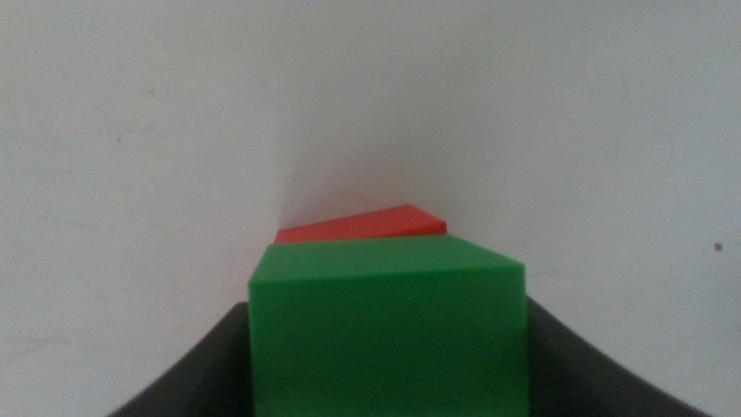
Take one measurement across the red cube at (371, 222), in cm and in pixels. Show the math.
True span: about 5.2 cm
Endpoints: (292, 227), (439, 218)
Span in the image = sqrt((439 - 292)^2 + (227 - 218)^2) = 147 px
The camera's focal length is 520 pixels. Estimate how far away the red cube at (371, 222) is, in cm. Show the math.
Distance = focal length * true span / span in the image = 520 * 5.2 / 147 = 18.4 cm
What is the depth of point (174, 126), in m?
0.17
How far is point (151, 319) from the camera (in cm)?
17.7
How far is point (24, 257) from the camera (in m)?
0.17
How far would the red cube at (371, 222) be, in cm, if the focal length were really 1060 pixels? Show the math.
Distance = focal length * true span / span in the image = 1060 * 5.2 / 147 = 37.5 cm
